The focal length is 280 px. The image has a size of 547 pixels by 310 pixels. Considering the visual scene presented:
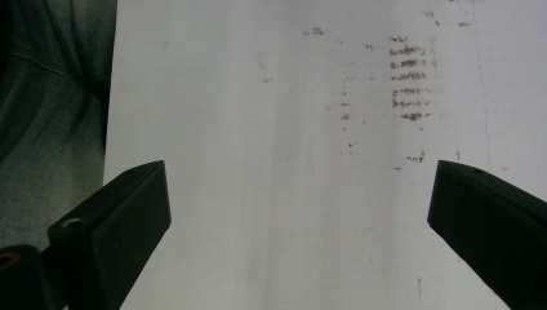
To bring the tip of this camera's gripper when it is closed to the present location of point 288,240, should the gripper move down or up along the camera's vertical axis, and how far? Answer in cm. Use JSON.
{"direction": "down", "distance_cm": 5.8}

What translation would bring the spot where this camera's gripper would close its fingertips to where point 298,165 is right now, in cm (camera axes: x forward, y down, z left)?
(10.4, 0.2, -1.1)

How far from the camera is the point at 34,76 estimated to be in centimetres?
31.6

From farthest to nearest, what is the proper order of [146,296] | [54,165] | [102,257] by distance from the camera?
[54,165] > [146,296] > [102,257]

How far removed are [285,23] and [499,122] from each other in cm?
19.3

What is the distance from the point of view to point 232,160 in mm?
214

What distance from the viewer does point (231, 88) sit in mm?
220

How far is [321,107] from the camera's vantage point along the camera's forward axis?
22.2cm

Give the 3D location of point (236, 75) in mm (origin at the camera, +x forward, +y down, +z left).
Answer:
(222, -62, 29)

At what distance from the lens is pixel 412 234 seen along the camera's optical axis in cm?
21.4

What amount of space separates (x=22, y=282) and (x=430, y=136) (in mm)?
246

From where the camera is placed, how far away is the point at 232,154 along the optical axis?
0.705 ft

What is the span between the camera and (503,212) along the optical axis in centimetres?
6.7

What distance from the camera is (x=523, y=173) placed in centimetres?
22.4

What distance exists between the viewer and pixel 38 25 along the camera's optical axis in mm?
321

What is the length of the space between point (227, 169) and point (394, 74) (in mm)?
155

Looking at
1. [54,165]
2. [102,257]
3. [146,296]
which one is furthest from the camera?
[54,165]

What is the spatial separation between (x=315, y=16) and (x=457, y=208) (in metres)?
0.197

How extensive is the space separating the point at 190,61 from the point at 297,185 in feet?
0.422

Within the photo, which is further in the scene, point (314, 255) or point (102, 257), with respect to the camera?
point (314, 255)

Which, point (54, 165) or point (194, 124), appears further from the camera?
point (54, 165)

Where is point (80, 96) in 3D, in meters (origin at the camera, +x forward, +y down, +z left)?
(0.360, -0.075, 0.249)

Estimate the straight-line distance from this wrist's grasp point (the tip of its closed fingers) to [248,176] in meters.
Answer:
0.105

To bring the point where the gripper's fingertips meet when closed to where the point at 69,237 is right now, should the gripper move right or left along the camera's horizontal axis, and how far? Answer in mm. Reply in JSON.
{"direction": "left", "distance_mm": 50}

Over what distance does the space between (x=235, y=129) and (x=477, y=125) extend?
0.644ft

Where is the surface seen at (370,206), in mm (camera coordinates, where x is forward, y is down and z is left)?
(215, 40, -75)

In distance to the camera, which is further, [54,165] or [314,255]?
[54,165]
